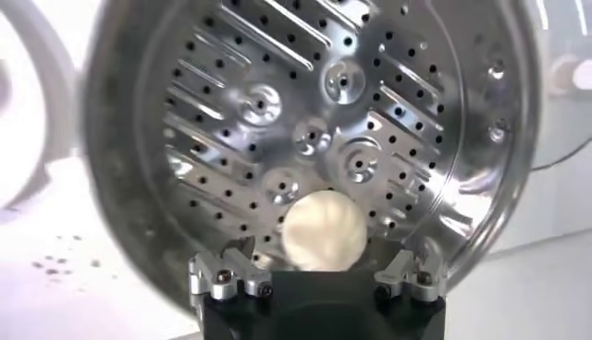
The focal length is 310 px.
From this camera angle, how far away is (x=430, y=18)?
24.7cm

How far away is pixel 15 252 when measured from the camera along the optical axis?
1.284 feet

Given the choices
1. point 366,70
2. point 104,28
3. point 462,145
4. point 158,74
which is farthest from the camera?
point 462,145

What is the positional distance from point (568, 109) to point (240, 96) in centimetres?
51.1

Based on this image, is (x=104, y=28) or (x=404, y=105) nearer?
(x=104, y=28)

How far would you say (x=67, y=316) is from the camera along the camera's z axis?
0.423 meters

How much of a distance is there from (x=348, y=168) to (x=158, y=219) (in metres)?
0.165

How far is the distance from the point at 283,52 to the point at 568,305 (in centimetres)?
47.1

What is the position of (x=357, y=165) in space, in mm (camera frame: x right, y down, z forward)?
(52, -7, 276)

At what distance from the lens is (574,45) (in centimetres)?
44.7

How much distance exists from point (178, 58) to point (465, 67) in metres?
0.232

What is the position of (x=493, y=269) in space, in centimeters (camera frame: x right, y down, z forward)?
(30.8, 15.2, 48.3)

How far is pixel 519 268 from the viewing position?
47.2 cm

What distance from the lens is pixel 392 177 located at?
282mm

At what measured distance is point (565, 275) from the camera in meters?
0.440

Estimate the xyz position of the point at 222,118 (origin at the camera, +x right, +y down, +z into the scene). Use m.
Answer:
(-0.063, -0.045, 0.251)

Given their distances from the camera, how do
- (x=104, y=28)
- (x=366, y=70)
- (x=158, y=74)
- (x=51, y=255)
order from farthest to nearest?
(x=51, y=255)
(x=366, y=70)
(x=158, y=74)
(x=104, y=28)

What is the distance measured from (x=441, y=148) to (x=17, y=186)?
18.29 inches

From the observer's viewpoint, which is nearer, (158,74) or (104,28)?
(104,28)

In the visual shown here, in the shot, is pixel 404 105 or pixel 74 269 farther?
pixel 74 269

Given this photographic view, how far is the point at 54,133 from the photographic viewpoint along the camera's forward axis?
1.192 feet

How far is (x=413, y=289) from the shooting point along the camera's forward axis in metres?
0.153

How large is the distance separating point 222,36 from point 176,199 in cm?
13.8
